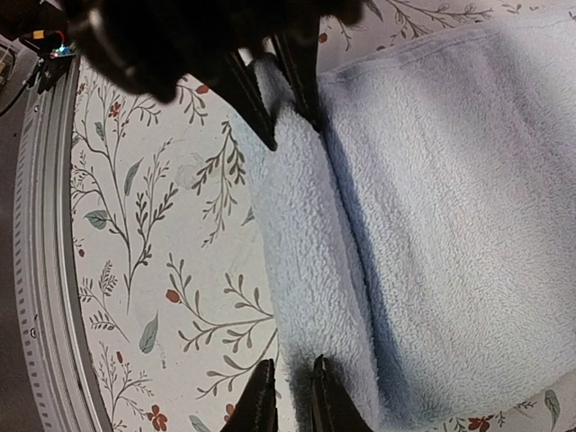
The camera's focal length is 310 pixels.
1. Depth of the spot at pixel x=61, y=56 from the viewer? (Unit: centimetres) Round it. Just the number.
27
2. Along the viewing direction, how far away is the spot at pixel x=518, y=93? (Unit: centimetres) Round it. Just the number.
11
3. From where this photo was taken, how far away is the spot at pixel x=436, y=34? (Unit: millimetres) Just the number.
136
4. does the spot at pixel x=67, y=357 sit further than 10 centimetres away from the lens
yes
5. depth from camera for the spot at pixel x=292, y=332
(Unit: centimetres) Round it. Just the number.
10
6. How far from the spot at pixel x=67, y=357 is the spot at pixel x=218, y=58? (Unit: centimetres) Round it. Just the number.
26
